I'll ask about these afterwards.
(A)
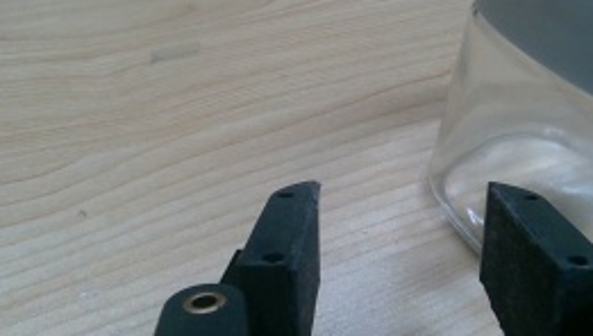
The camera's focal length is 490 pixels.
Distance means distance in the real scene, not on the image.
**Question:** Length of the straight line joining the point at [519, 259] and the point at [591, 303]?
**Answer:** 0.6 inches

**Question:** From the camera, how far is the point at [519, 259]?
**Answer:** 3.3 inches

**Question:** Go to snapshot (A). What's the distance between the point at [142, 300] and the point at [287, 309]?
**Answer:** 5.2 inches

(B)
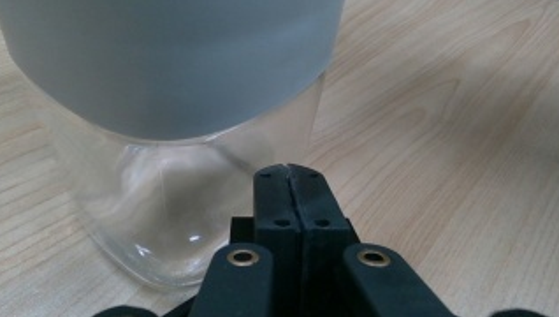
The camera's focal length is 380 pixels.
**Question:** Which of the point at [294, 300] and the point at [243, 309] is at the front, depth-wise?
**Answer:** the point at [243, 309]

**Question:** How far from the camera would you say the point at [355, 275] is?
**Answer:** 2.7 inches

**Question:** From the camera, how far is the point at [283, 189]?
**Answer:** 4.1 inches

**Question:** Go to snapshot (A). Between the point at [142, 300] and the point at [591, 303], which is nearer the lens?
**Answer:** the point at [591, 303]

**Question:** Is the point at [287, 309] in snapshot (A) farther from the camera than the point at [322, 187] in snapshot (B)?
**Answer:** no

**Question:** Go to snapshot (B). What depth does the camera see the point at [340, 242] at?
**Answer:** 3.2 inches

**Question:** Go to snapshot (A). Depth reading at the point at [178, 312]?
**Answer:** 2.7 inches

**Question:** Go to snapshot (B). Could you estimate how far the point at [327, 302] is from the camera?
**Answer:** 3.3 inches

